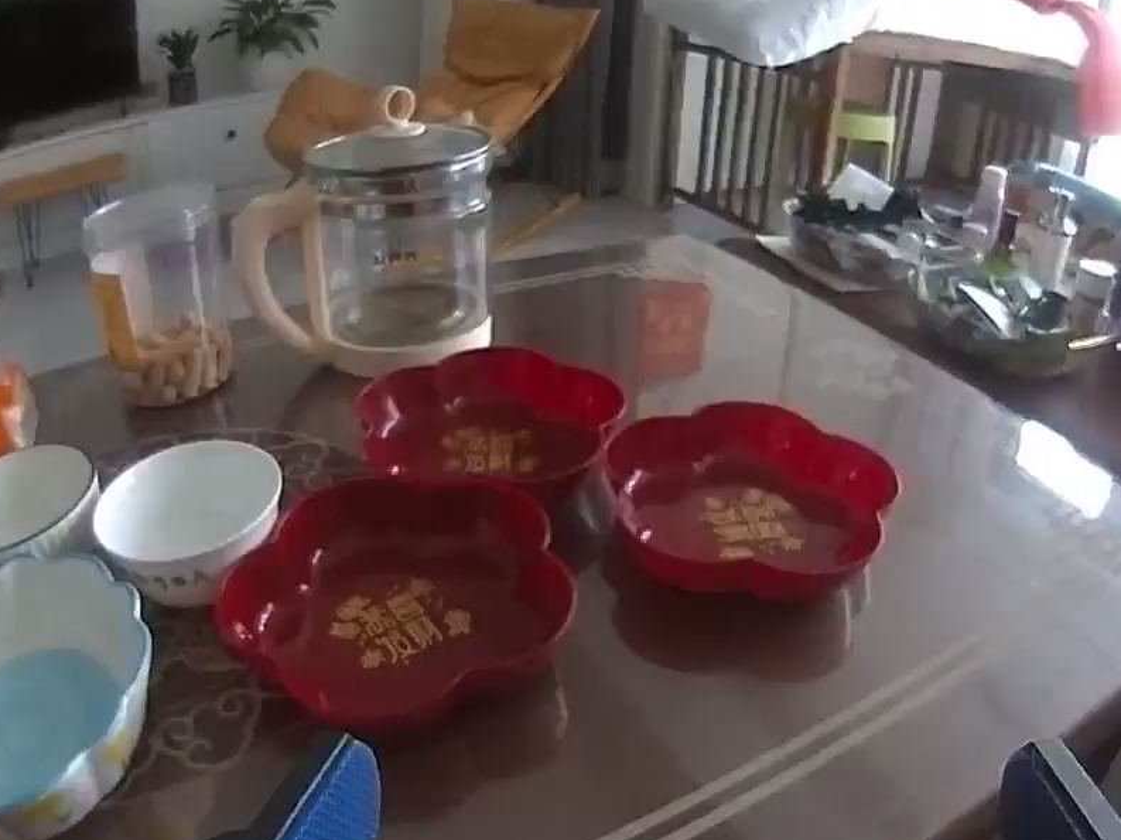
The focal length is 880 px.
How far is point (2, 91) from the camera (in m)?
1.89
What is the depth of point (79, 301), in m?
1.93
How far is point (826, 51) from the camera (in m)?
1.87
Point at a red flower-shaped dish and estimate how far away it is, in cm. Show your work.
Pixel: (734, 492)
Edge pixels: (611, 485), (883, 512)
Size in pixels = sqrt((883 - 611)^2 + (512 - 485)^2) = 273 px
True size: about 16.4 cm
Distance from the camera = focal length * true size / size in pixels = 880 * 16.4 / 273 = 52.9 cm
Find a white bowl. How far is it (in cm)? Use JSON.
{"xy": [200, 505], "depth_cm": 44.6}
